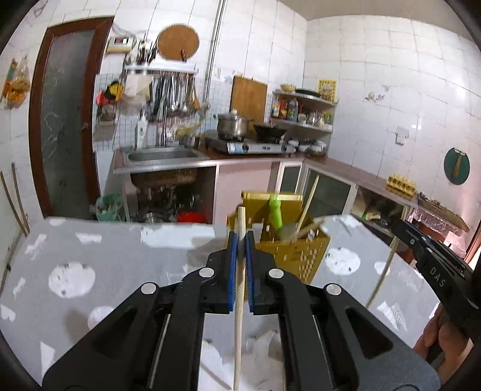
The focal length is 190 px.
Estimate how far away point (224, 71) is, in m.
1.447
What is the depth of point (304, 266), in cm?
26.4
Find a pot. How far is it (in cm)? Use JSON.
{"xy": [233, 125], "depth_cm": 130.0}
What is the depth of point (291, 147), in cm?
161.2
